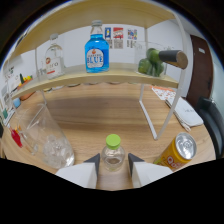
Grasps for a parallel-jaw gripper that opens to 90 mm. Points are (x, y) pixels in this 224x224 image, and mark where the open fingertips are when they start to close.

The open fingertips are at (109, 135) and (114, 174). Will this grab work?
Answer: Yes

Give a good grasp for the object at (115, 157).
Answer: [[98, 157], [128, 148]]

